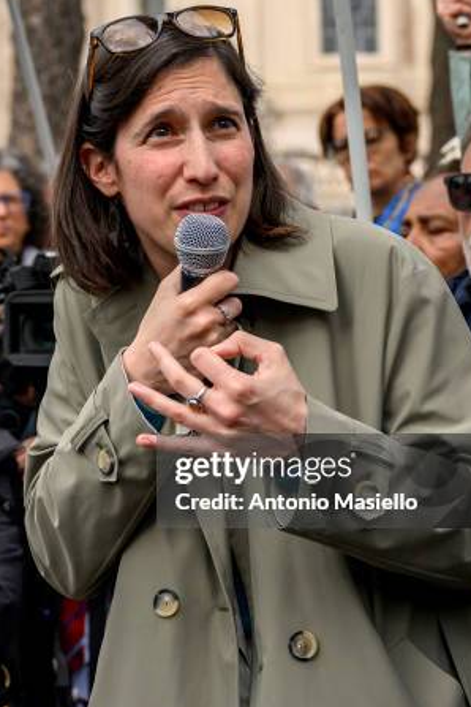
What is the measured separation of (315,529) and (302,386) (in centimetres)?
20

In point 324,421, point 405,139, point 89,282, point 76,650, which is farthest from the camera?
point 405,139

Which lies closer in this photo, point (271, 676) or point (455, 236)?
point (271, 676)

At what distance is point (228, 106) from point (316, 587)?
76cm

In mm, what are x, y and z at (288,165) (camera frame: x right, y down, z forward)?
(200, -710, 5881)

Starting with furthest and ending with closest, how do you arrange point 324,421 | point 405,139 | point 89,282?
1. point 405,139
2. point 89,282
3. point 324,421

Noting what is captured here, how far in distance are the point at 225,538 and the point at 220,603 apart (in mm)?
96

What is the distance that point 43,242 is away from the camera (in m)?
5.58

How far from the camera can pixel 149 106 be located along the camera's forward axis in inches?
96.1

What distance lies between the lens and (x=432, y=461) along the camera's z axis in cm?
221

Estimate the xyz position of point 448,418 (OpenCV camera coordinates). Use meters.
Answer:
(0.31, 0.09, 2.26)

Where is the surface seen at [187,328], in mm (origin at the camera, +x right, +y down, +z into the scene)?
(-67, -35, 2181)

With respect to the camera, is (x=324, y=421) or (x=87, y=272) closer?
(x=324, y=421)

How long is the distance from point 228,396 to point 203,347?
123 millimetres

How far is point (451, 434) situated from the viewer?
87.8 inches

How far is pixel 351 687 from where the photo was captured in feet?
7.23

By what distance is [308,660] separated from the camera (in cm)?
222

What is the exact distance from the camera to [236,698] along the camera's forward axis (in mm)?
2248

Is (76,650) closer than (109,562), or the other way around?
(109,562)

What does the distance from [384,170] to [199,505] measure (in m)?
3.34

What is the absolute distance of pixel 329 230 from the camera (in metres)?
2.48

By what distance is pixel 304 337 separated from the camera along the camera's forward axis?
2.37 m

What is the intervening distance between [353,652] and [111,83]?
38.0 inches
